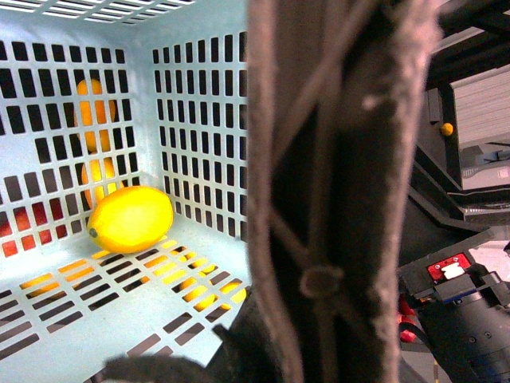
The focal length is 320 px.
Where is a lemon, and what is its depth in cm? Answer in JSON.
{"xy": [133, 217], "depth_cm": 30.5}
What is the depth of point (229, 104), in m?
0.272
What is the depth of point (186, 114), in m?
0.293
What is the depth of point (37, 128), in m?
0.264
